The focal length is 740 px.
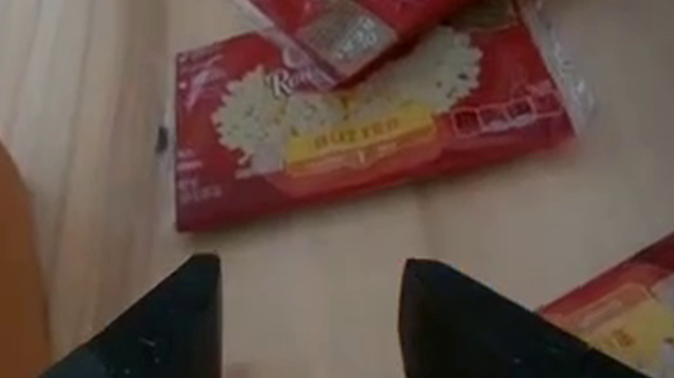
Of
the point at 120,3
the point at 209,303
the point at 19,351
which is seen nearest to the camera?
the point at 209,303

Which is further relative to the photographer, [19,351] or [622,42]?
[622,42]

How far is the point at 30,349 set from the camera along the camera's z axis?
0.26 meters

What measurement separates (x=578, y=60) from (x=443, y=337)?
9.65 inches

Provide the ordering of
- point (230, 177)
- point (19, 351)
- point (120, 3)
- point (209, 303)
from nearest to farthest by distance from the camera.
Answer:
1. point (209, 303)
2. point (19, 351)
3. point (230, 177)
4. point (120, 3)

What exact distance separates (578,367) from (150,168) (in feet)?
0.92

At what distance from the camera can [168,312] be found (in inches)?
3.24

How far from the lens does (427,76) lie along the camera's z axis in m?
0.30

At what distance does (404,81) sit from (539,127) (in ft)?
0.19

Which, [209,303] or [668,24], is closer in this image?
[209,303]

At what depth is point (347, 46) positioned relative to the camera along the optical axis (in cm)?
31.5

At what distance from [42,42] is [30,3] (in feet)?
0.14

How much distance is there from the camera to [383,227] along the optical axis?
11.20 inches

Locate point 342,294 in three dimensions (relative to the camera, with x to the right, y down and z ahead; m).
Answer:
(0.001, 0.038, 0.273)

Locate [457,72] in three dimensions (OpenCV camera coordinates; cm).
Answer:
(4.7, -4.7, 30.2)

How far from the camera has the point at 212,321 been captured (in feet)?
0.29

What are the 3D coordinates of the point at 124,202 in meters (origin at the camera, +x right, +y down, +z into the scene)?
(-0.094, 0.006, 0.322)

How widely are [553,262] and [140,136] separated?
190 millimetres

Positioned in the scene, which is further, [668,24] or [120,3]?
[120,3]

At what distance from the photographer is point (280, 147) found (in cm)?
29.9

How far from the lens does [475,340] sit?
0.266 feet

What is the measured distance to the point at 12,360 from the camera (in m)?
0.23

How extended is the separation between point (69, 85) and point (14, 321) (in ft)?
0.54
